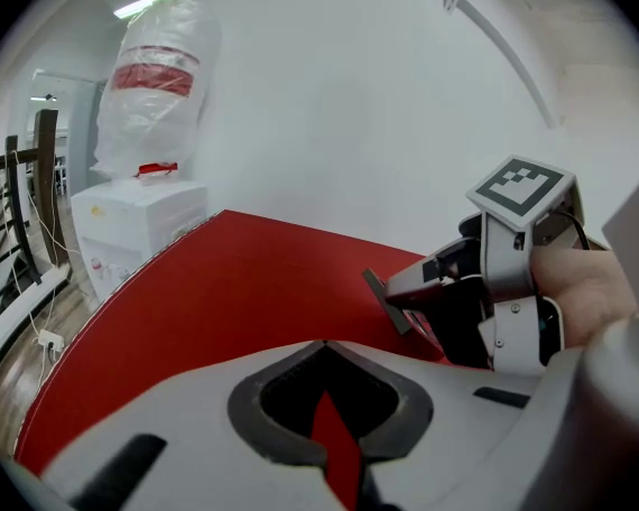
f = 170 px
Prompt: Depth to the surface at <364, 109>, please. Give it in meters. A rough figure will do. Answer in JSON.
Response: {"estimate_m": 0.46}

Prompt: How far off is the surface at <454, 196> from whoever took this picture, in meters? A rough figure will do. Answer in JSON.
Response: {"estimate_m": 0.63}

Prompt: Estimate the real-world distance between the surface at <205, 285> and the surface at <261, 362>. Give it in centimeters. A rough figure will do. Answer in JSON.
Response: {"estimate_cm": 21}

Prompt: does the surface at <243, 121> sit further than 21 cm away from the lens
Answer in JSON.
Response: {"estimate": true}

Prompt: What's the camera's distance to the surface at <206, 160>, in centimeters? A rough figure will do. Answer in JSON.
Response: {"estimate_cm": 47}

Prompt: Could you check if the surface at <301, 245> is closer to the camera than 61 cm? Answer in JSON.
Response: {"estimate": true}

